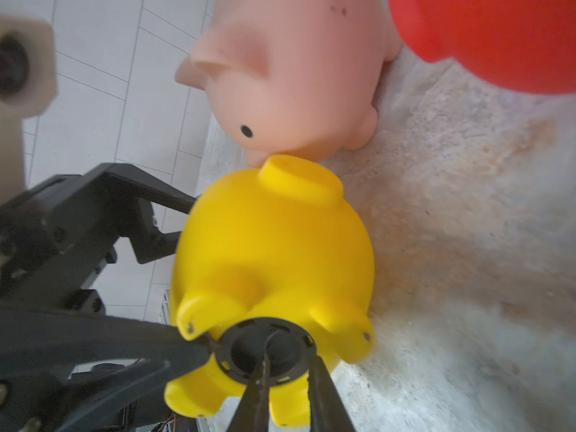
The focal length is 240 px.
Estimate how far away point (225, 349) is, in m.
0.10
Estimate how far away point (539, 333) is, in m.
0.09
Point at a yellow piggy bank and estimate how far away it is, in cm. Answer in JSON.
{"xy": [274, 270], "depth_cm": 8.9}
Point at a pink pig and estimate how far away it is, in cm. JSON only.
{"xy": [284, 62], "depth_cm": 11.3}
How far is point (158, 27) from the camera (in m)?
0.57
